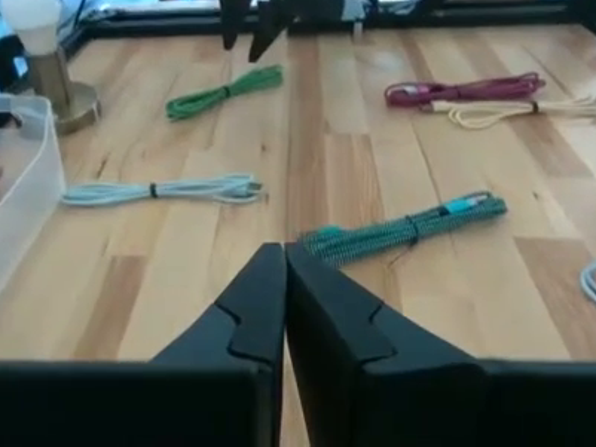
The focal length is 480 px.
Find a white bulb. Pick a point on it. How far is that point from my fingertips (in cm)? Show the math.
Where the fingertips would meet: at (285, 268), depth ≈ 11.0 cm
White bulb: at (31, 6), depth ≈ 46.1 cm
Ahead = object depth − fingertip depth = 46.1 − 11.0 = 35.1 cm
Right of the fingertips ≈ -21.2 cm
Down from the fingertips ≈ -19.0 cm
Distance = √(ahead² + right² + down²) = √(35.1² + (-21.2)² + (-19.0)²) = 45.2 cm
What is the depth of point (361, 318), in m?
0.070
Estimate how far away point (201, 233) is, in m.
0.376
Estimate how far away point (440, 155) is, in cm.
43.6
